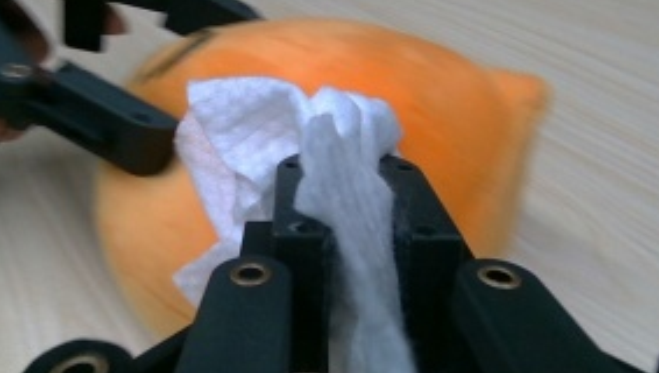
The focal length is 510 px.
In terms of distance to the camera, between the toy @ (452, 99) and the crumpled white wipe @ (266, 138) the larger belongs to the toy.
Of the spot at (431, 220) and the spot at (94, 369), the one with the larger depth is the spot at (431, 220).
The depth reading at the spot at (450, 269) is 7.6 centimeters.
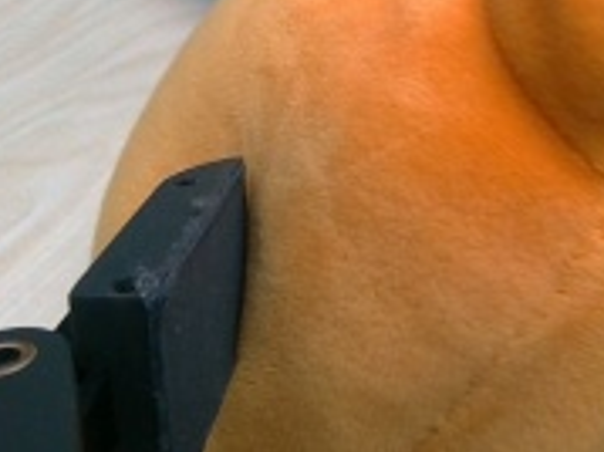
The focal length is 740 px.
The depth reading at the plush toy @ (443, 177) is 8.1 centimeters.
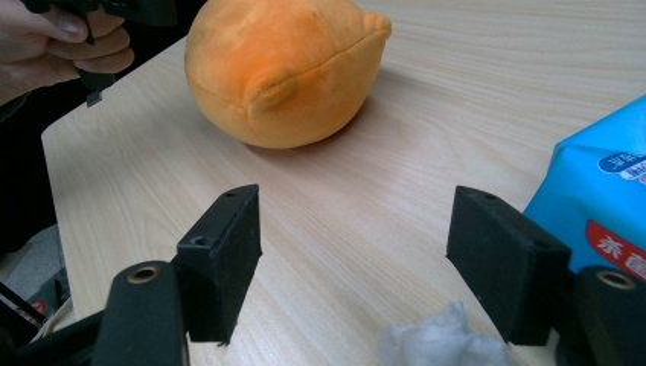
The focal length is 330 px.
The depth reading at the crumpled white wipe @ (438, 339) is 10.3 centimeters.
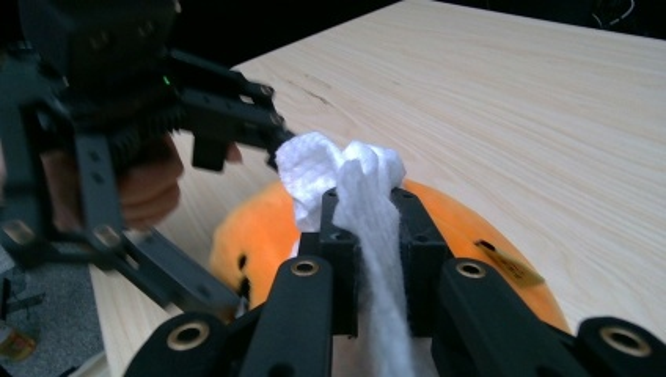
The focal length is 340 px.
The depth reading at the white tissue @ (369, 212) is 8.4 centimeters.
